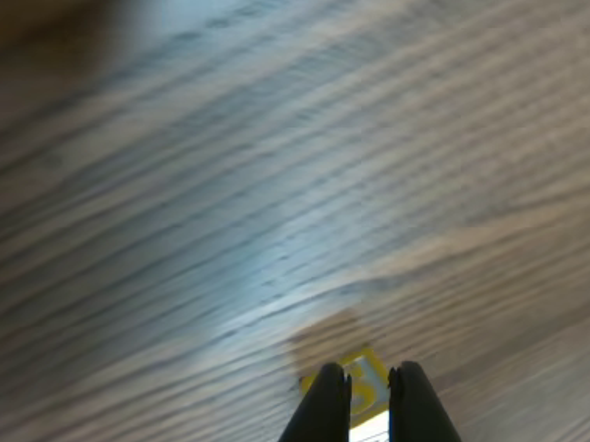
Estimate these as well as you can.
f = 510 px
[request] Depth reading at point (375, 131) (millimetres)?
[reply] About 151 mm from the camera.
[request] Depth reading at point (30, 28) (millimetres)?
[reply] About 117 mm from the camera.
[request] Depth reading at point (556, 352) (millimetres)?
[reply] About 232 mm from the camera.
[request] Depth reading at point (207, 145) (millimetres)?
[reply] About 139 mm from the camera.
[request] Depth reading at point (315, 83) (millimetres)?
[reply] About 139 mm from the camera.
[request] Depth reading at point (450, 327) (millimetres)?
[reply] About 201 mm from the camera.
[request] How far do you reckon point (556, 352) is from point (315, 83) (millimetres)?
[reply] Somewhere around 184 mm.
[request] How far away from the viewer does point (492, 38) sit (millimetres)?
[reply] 148 mm or so.
